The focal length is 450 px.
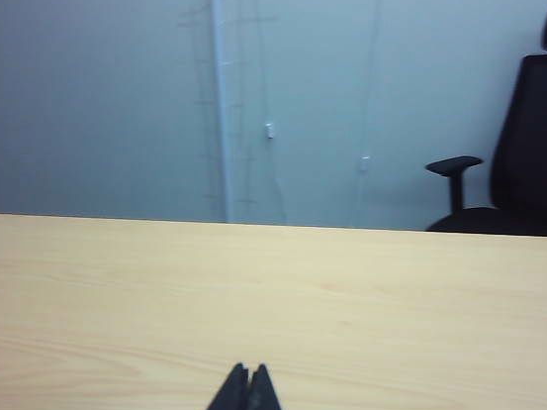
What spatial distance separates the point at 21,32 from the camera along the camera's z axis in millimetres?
2088

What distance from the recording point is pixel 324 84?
78.81 inches

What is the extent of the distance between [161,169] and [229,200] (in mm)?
366

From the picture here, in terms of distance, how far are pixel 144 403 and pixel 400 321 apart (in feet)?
0.97

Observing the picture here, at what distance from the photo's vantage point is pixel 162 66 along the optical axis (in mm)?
2074

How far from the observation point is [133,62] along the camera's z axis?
2.08 meters

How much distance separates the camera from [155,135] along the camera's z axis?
219.5 centimetres

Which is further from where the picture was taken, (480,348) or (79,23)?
(79,23)

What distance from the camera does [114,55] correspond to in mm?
2083

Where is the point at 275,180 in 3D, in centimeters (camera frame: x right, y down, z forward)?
(1.0, -11.9, 220.7)

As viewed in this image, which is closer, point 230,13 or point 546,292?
point 546,292

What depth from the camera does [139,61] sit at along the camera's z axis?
6.819 ft

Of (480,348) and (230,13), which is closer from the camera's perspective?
(480,348)

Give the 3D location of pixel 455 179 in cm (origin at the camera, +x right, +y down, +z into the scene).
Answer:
(74.2, -10.3, 180.7)

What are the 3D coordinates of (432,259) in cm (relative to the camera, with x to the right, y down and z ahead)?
(24.6, 8.5, 68.4)

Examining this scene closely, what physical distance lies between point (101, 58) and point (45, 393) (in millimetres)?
1947

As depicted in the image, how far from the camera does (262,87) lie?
6.715 ft

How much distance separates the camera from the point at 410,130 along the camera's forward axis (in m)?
2.02

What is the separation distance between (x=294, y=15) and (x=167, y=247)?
1.49 meters

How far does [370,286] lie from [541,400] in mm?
242

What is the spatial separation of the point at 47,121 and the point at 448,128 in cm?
188.4
